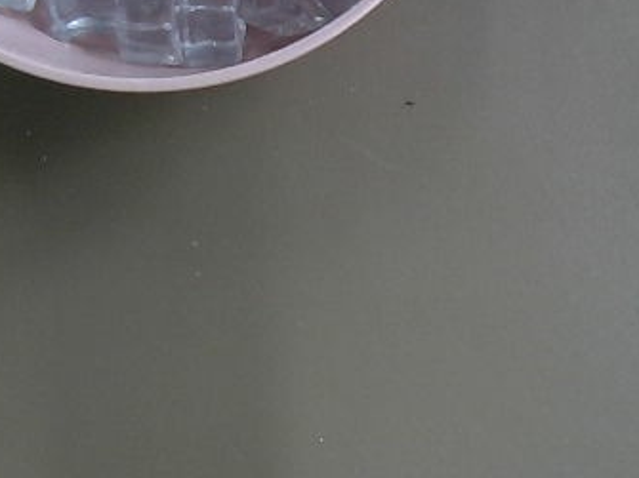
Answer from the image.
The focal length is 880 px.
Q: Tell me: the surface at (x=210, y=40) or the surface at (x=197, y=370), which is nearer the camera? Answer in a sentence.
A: The surface at (x=210, y=40) is nearer.
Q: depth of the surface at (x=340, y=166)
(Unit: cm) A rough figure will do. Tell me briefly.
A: 34 cm, roughly.
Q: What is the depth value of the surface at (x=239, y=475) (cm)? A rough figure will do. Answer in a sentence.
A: I'd estimate 35 cm.
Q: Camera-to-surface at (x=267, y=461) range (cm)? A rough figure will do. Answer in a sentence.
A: I'd estimate 34 cm.
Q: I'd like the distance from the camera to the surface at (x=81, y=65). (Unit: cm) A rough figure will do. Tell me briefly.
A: Close to 26 cm.
